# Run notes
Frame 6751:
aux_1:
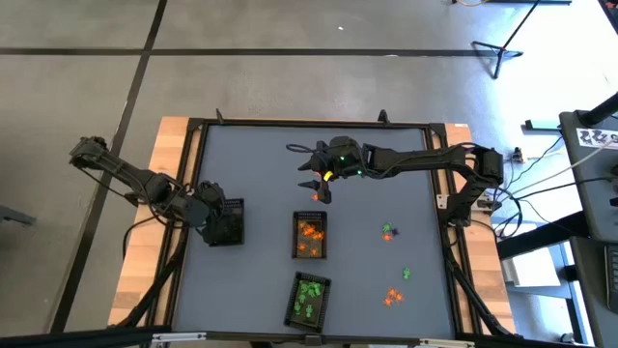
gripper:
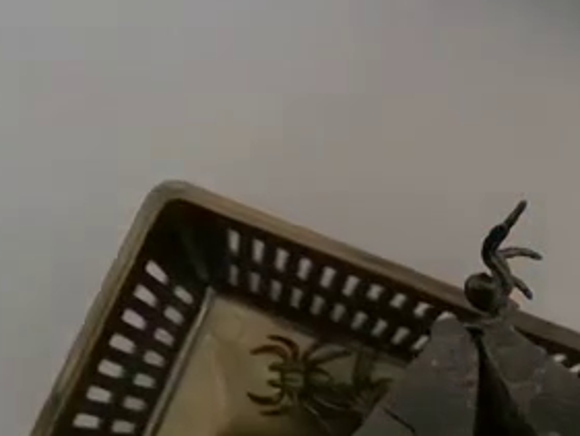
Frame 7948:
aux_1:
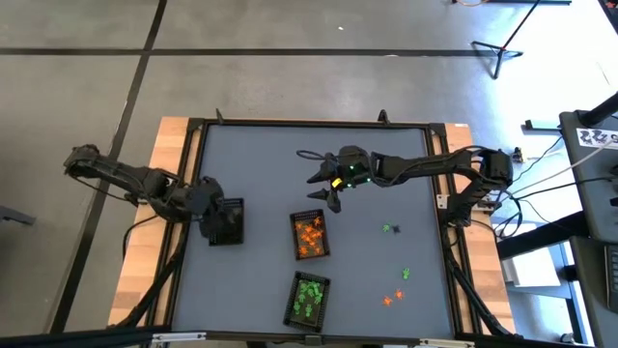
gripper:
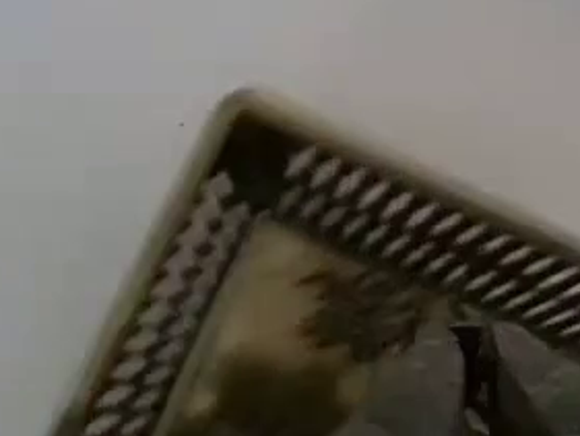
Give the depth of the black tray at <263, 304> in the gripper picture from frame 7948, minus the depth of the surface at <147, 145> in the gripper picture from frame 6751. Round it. -3 centimetres.
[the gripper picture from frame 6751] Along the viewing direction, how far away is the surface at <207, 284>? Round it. About 22 centimetres.
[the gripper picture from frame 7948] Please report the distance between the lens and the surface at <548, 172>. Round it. About 22 centimetres.
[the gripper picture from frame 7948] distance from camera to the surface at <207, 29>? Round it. About 22 centimetres.
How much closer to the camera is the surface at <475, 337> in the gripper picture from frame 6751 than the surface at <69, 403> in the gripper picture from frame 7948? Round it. 5 centimetres.
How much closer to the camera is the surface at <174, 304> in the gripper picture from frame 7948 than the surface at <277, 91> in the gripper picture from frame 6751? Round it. 7 centimetres.
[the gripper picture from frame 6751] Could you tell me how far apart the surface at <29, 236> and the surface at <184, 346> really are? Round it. About 6 centimetres.
